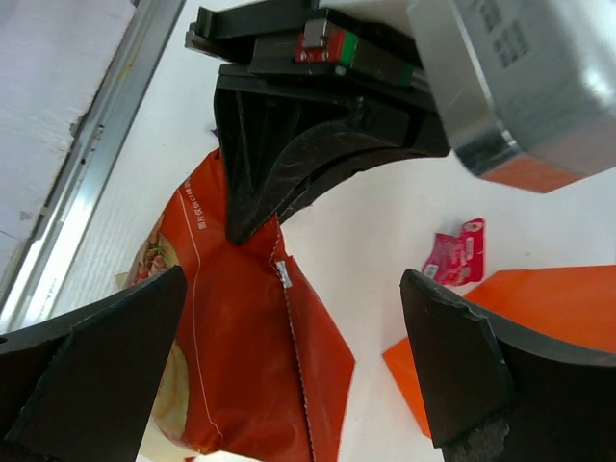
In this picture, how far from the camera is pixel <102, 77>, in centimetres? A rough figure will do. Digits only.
39
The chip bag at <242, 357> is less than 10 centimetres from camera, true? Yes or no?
no
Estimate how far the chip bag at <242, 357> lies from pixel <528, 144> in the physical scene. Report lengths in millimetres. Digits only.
144
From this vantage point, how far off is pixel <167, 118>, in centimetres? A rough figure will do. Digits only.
40
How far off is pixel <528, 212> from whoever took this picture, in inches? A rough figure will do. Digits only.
21
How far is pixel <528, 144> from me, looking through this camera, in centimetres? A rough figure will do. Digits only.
6
